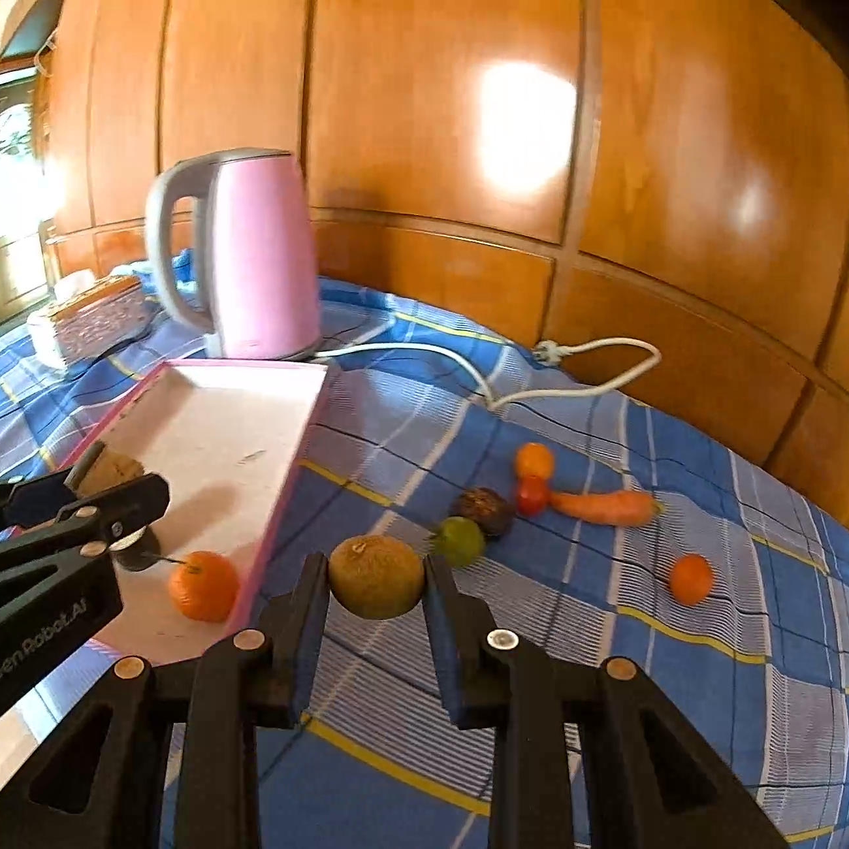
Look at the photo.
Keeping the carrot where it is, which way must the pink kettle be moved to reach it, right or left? right
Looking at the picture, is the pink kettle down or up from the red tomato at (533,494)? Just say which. up
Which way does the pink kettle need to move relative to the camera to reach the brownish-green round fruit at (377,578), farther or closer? closer
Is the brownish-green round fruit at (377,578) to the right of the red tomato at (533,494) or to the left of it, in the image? left
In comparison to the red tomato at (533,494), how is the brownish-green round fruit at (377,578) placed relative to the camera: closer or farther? closer
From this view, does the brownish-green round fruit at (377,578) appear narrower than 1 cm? no
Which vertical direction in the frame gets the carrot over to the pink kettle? up
